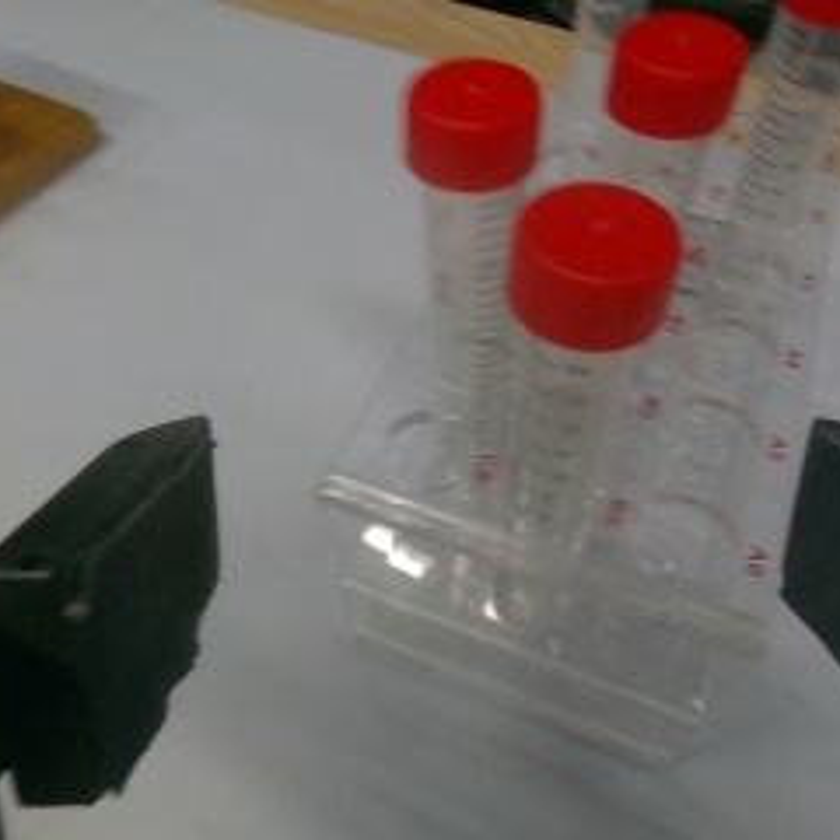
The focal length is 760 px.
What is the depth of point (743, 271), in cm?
17.0
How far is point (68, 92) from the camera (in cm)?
35.6
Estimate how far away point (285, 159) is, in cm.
31.8
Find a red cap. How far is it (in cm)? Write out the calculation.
Pixel: (593, 260)
Edge pixels: (574, 348), (610, 188)
Apparent span = sqrt((610 - 574)**2 + (348 - 188)**2) = 164 px
True span ~ 2.1 cm
Depth = focal length * true span / apparent span = 760 * 2.1 / 164 = 9.7 cm
